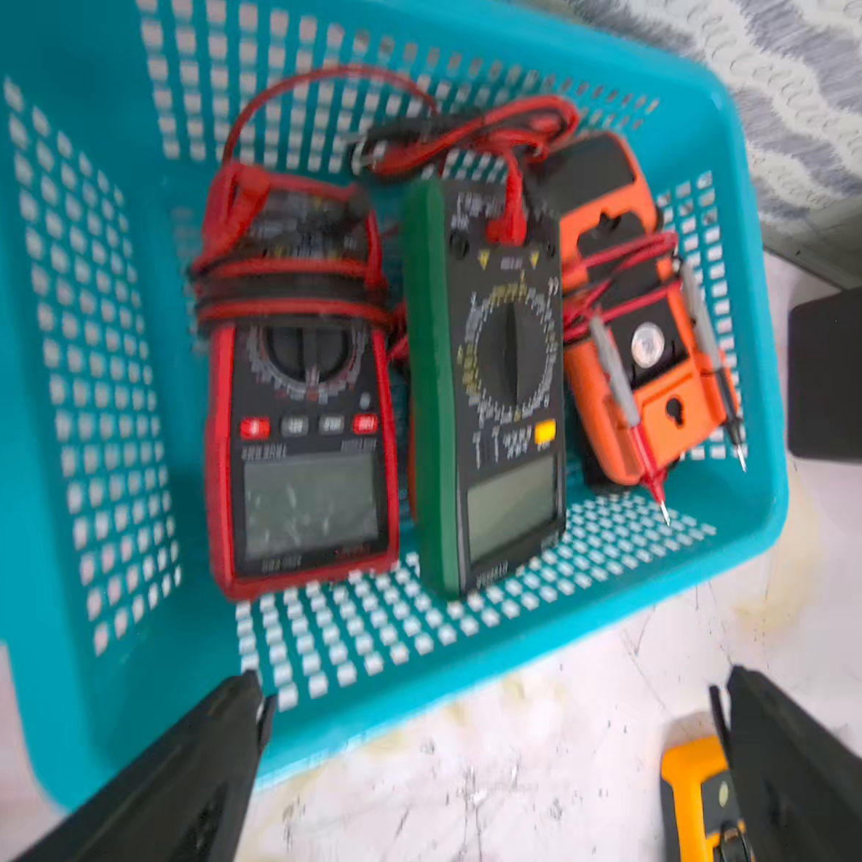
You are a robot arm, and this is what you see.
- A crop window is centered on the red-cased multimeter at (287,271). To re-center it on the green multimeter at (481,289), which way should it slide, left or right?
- right
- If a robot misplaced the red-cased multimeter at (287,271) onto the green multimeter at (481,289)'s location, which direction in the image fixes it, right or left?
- left
